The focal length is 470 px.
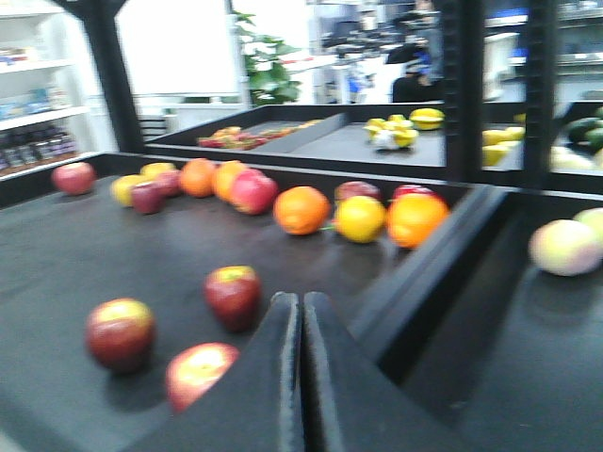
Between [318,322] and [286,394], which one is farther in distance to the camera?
[318,322]

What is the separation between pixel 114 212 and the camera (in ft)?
3.619

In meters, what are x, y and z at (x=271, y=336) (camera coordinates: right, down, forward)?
(-0.005, 0.025, 0.092)

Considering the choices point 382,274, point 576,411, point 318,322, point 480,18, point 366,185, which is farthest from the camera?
point 366,185

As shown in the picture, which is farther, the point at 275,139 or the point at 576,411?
the point at 275,139

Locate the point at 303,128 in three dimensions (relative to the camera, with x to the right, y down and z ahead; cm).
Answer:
(1.7, -28.4, 158.6)

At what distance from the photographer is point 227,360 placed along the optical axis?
1.428 ft

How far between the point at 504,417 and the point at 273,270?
0.400m

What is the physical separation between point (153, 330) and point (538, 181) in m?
0.648

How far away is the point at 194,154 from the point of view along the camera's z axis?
1.358 metres

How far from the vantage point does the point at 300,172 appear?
1035 mm

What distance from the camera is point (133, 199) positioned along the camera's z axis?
1.050 meters

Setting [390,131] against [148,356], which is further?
[390,131]

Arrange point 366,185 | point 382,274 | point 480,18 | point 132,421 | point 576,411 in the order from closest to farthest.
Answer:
1. point 576,411
2. point 132,421
3. point 382,274
4. point 480,18
5. point 366,185

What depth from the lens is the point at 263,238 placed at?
87.1cm

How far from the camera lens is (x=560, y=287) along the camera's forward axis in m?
0.623

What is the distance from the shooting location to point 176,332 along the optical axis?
0.606 meters

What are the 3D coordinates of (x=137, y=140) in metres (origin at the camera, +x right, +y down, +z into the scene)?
(-0.505, -0.222, 1.463)

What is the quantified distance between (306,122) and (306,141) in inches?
13.68

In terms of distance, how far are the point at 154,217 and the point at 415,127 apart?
94.3 centimetres

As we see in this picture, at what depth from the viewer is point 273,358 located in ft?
0.275

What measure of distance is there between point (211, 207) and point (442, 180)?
0.509 metres

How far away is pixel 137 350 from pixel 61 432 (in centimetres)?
10.0
